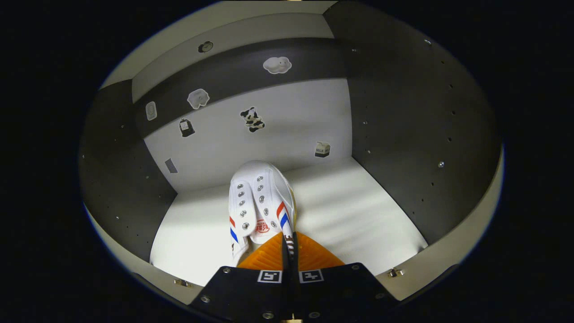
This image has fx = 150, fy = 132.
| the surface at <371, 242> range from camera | 148 mm |
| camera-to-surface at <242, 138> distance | 273 mm |
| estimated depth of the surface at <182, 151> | 265 mm |
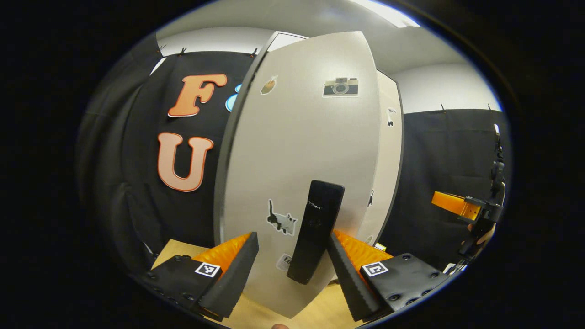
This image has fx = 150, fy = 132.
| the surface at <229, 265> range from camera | 74 mm |
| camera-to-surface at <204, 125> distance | 581 mm |
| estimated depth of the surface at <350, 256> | 87 mm |
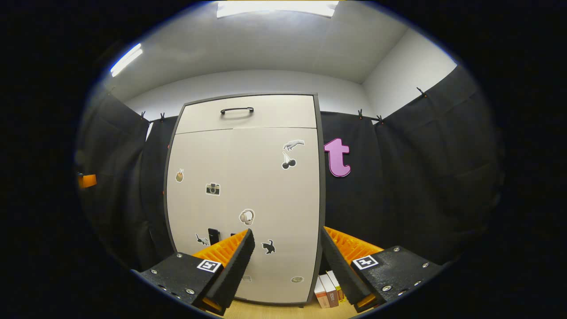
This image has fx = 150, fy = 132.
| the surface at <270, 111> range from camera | 478 mm |
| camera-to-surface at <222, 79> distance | 1849 mm |
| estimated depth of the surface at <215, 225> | 365 mm |
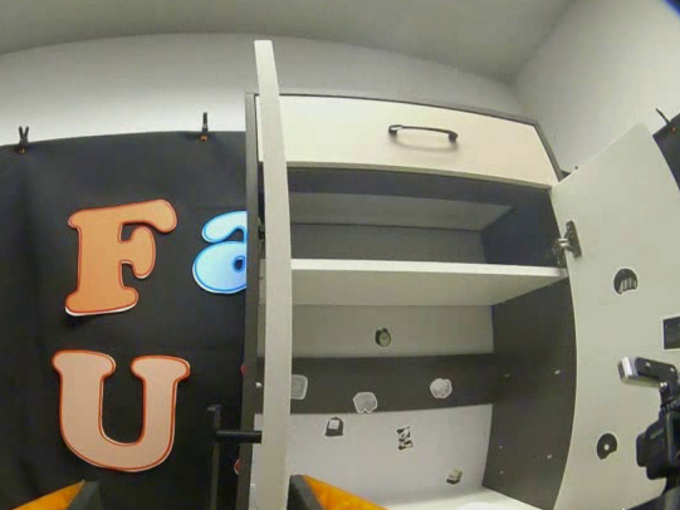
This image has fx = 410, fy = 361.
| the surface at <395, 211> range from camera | 754 mm |
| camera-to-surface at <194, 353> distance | 777 mm |
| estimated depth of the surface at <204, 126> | 1022 mm |
